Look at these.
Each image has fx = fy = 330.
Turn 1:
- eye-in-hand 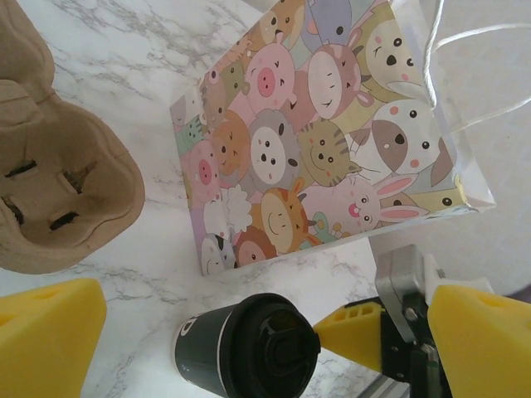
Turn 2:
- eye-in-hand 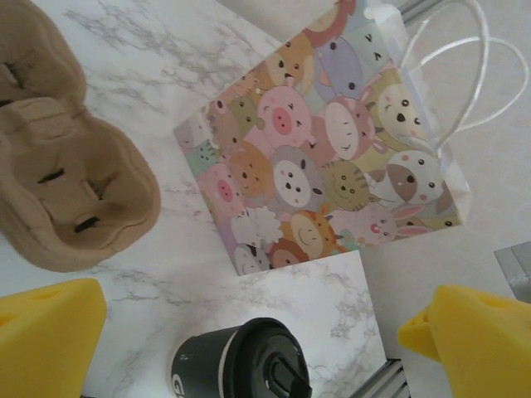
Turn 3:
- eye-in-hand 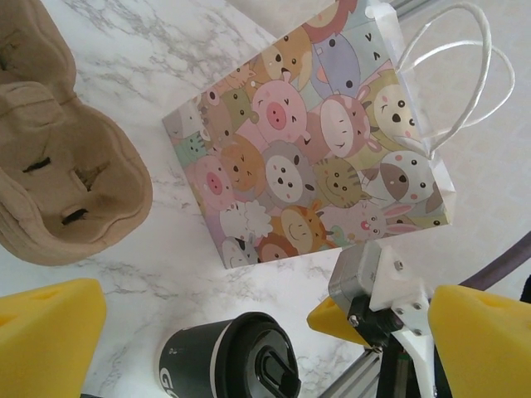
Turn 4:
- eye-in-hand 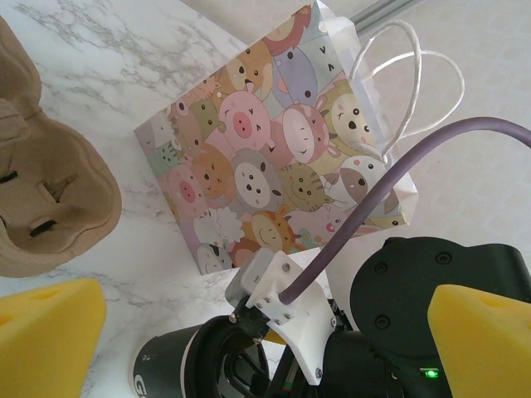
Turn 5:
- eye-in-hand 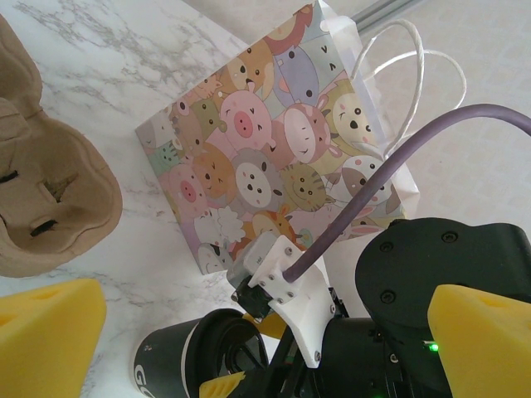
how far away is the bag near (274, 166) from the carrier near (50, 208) about 20.0 centimeters
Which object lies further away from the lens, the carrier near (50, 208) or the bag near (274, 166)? the bag
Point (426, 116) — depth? about 68.3 centimeters
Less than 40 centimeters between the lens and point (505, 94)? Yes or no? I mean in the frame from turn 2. no
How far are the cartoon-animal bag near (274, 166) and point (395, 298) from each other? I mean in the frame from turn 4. about 20.5 centimeters
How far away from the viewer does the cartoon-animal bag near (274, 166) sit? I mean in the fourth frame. about 32.2 centimeters
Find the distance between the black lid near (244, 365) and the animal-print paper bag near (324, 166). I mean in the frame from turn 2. about 18.2 centimeters
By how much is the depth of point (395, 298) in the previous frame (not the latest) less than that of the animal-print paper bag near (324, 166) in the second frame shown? 16.9 centimeters
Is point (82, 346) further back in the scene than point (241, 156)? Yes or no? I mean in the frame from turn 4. no
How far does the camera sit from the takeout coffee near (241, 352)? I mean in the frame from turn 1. about 23.0 centimeters
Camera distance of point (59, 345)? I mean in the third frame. about 7.6 centimeters
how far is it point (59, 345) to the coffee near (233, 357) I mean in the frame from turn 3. about 19.7 centimeters
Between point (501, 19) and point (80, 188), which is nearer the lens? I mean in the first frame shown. point (80, 188)
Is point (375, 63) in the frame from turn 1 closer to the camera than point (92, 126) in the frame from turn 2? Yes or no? yes
